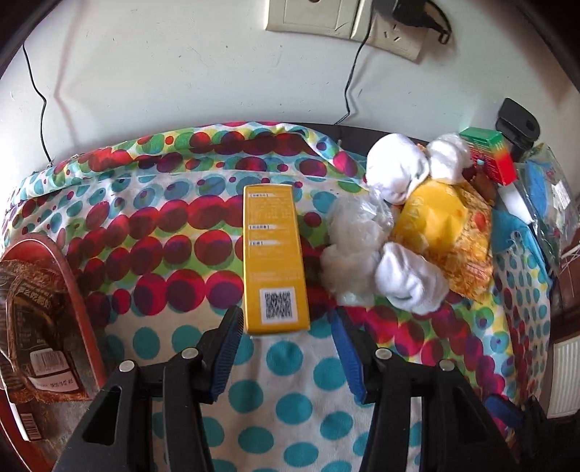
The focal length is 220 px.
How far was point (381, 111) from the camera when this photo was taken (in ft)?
0.769

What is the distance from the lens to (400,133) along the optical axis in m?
0.266

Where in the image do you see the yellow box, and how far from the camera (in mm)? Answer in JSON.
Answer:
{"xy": [274, 254], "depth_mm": 114}

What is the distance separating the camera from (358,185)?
0.206 m

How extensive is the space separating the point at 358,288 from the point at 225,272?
0.310 feet

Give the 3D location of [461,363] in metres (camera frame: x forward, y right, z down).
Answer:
(0.140, 0.164, 0.105)

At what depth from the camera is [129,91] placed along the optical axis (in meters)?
0.156

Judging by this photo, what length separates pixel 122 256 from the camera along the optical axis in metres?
0.154

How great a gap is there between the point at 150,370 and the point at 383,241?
5.88 inches

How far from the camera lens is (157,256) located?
0.158 metres

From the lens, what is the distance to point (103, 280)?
14.3cm

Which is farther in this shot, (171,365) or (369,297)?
(369,297)

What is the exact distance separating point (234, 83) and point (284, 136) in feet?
0.284

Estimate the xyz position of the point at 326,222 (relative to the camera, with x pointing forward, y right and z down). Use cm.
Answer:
(18.2, 3.4, -2.4)

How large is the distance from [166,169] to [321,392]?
24.5 cm

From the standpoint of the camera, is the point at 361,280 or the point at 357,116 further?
the point at 357,116

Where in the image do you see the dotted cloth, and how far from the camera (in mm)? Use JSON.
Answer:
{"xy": [290, 399], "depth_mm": 127}

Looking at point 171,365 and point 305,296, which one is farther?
point 305,296

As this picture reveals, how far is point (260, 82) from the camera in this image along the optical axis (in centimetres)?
19.2
